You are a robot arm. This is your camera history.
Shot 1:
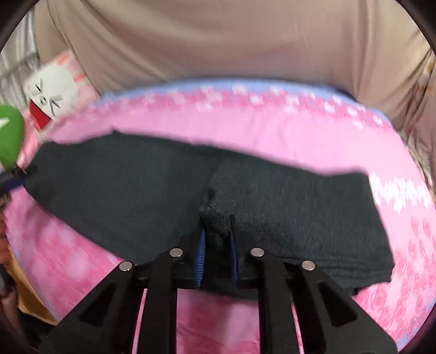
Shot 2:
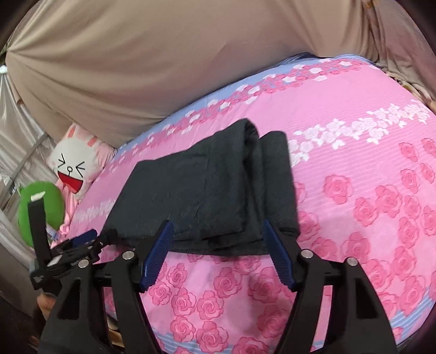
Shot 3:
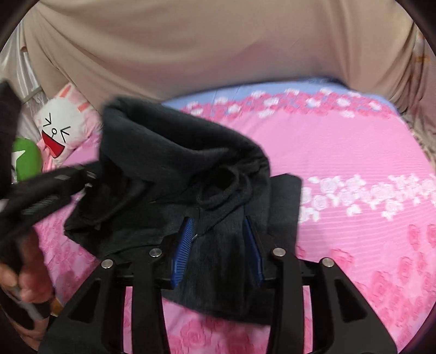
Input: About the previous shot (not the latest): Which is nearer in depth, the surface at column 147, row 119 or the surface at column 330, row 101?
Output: The surface at column 330, row 101, I think.
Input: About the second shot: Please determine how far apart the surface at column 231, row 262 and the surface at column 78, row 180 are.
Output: Approximately 87.8 cm.
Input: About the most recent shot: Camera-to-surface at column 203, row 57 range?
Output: Around 35.6 cm.
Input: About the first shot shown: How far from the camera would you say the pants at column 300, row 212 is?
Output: 15.3 cm, roughly.
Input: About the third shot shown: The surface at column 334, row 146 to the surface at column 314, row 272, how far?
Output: The distance is about 23.4 cm.
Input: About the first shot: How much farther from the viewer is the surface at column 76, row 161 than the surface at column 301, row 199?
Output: 9.1 cm behind.
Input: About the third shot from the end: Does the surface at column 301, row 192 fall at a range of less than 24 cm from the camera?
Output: yes
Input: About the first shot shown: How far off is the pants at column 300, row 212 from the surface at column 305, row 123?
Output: It's about 20.9 cm.
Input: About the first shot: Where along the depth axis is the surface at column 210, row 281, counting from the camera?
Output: Its depth is about 12.2 cm.
